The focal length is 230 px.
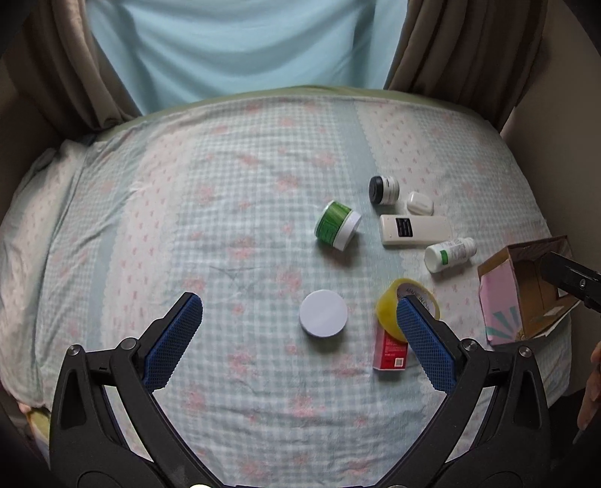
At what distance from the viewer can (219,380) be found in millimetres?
292

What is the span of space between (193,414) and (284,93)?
31.34 inches

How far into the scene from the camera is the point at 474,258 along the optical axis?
37.6cm

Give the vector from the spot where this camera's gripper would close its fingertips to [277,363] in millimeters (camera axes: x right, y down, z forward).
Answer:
(-35, 167, 178)

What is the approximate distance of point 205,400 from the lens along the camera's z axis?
0.272 m

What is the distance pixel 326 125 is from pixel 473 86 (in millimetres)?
711

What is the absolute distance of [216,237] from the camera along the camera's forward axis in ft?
1.336

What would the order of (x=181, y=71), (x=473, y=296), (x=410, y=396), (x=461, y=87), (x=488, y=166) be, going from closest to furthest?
(x=410, y=396), (x=473, y=296), (x=488, y=166), (x=461, y=87), (x=181, y=71)

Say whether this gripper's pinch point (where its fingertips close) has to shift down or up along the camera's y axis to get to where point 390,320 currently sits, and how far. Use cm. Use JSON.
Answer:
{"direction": "down", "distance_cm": 9.0}

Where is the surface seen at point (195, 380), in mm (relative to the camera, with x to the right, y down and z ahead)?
(-169, 242, 289)

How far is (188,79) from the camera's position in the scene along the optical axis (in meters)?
0.738

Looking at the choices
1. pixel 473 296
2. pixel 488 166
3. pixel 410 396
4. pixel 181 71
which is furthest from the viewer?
pixel 181 71

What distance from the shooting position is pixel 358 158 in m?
0.489

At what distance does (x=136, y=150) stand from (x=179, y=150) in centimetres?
18.0

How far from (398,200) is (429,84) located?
578 millimetres

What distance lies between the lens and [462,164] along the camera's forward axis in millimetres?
487

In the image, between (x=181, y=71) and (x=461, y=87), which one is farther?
(x=181, y=71)

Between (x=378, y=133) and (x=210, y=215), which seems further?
(x=378, y=133)

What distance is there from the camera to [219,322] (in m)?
0.338

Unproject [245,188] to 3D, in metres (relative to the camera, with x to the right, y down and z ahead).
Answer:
(-0.110, -0.085, 0.456)

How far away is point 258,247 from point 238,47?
30.91 inches

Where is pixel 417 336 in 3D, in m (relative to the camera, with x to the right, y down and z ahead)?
(0.055, 0.050, 0.091)

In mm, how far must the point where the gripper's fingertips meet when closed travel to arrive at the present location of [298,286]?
243

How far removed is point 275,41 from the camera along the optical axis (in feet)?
2.133

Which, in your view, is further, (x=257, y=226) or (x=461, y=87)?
(x=461, y=87)

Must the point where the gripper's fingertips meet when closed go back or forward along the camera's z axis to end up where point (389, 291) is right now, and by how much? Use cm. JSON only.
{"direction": "forward", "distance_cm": 18.0}

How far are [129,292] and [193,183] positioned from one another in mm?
272
